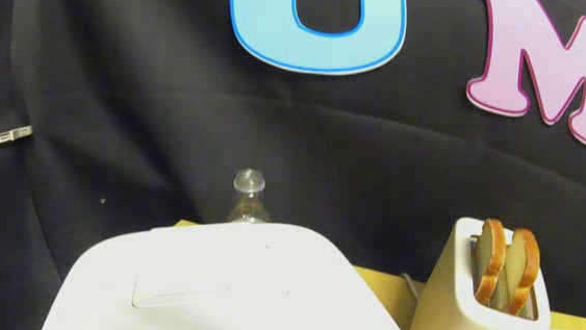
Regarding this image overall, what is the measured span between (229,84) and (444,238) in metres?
0.471

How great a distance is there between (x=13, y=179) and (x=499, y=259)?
2.965 ft

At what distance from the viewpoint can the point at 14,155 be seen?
57.6 cm

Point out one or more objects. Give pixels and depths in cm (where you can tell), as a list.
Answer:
- white rice cooker (215, 307)
- white toaster (470, 328): 24.4 cm

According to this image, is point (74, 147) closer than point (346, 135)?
No

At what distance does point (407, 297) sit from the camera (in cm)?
48.8

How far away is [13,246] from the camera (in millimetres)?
567

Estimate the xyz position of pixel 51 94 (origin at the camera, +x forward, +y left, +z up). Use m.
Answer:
(0.596, 0.519, 0.216)

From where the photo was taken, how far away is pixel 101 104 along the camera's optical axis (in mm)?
608

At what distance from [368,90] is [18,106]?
73.9cm

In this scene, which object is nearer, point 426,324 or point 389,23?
point 426,324

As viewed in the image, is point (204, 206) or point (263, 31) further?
point (204, 206)

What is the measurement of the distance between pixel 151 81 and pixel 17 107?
0.366m

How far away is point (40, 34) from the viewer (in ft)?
1.802

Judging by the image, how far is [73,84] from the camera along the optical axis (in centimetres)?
59.8

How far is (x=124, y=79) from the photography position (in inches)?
22.59

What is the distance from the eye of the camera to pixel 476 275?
11.89 inches

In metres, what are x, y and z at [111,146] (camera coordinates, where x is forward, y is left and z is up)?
(0.630, 0.375, 0.060)
